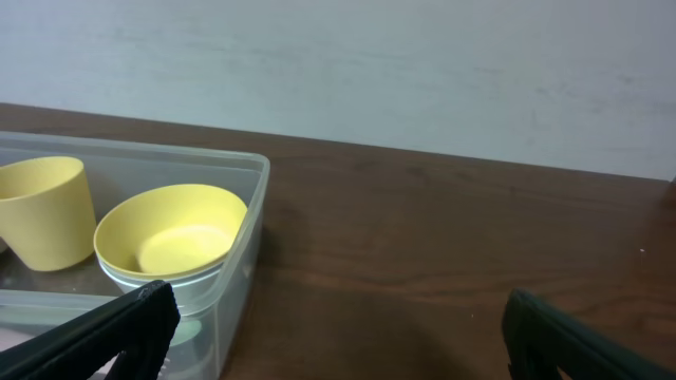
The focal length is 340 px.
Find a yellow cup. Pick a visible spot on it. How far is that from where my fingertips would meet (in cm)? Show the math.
Where the fingertips would meet: pixel (334, 314), depth ~ 9.5 cm
Yellow cup: pixel (48, 222), depth ~ 28.0 cm
Forward = object depth - fingertip depth = 28.0 - 9.5 = 18.5 cm
Right of the fingertips ~ -23.6 cm
Down from the fingertips ~ -0.7 cm
Total distance = sqrt(forward**2 + right**2 + down**2) = sqrt(18.5**2 + (-23.6)**2 + (-0.7)**2) = 30.0 cm
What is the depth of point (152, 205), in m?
0.321
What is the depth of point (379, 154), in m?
0.588
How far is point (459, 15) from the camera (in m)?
0.491
